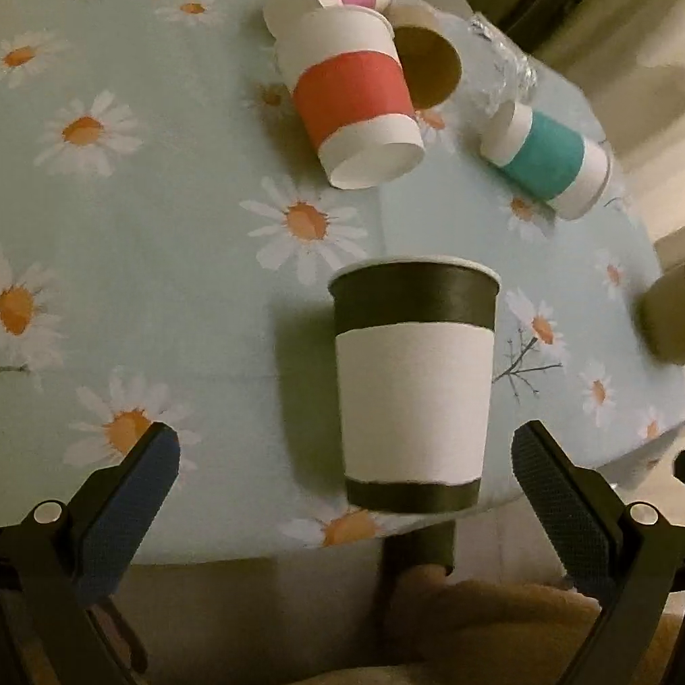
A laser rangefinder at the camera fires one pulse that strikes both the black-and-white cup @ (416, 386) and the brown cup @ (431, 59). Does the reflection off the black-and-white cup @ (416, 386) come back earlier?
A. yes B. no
A
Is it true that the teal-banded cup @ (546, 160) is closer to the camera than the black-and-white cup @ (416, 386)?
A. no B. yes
A
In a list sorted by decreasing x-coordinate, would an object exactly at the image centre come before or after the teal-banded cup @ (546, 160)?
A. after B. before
A
